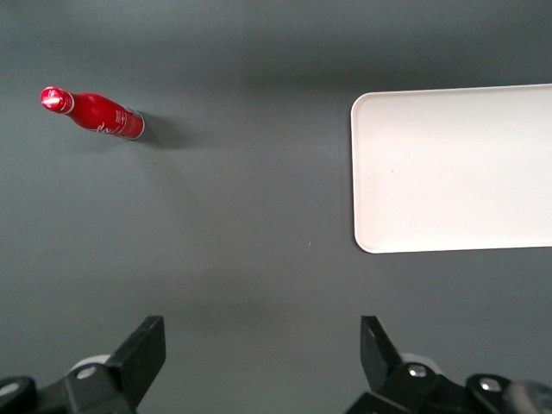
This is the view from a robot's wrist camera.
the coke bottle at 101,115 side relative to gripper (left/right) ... left
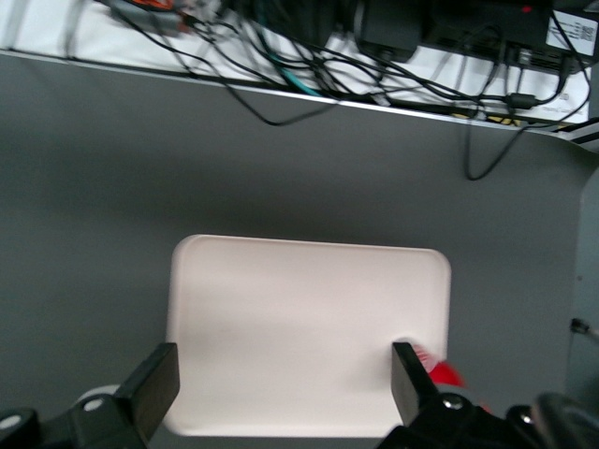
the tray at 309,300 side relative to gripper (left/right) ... right
